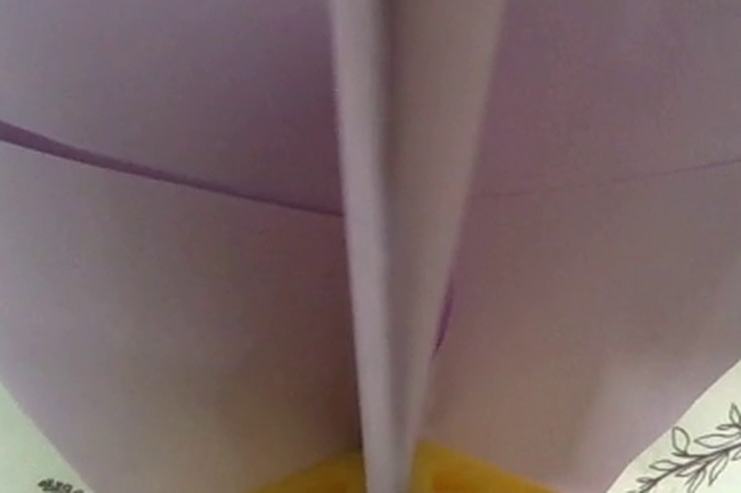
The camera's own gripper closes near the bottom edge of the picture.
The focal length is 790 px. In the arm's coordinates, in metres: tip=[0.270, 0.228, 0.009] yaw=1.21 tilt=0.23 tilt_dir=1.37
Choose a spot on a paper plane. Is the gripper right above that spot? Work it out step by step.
Paper plane: at (130, 1)
Going straight down, the gripper lands at: (387, 481)
Error right in the picture ≈ -0.021 m
Error up in the picture ≈ 0.058 m
Picture right, in the arm's axes = (cos(yaw), sin(yaw)) = (cos(1.21), sin(1.21)) = (0.353, 0.936)
Picture up, in the arm's axes = (-sin(yaw), cos(yaw)) = (-0.936, 0.353)
Move = error right × picture right + error up × picture up = -0.021 × (0.353, 0.936) + 0.058 × (-0.936, 0.353) = (-0.062, 0.001) m
Goal = tip + move = (0.270, 0.228) + (-0.062, 0.001) = (0.208, 0.229) m
Distance to move = √((-0.062)² + 0.001²) = 0.062 m
Lined up (within 0.02 m)? 0.062 ≥ 0.02, so no
